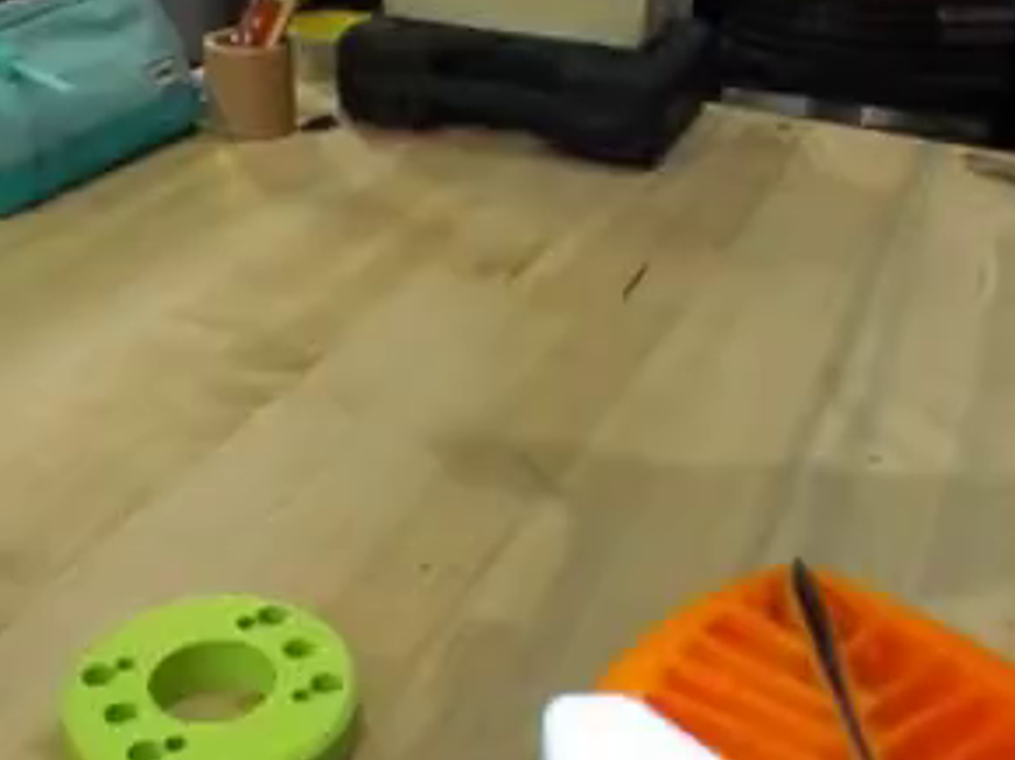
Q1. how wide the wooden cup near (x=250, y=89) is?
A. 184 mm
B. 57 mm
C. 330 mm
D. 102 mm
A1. B.

